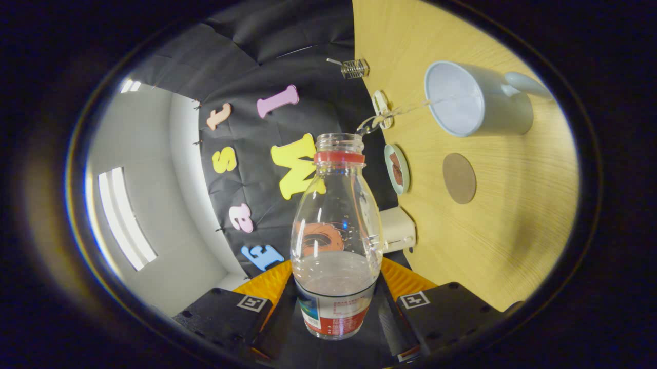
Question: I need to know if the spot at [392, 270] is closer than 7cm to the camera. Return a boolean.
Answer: False

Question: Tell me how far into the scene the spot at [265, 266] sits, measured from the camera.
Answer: Roughly 118cm.

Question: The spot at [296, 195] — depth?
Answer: Roughly 95cm from the viewpoint.

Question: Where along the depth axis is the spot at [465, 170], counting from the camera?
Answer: Around 19cm.

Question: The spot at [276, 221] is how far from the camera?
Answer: Approximately 103cm.

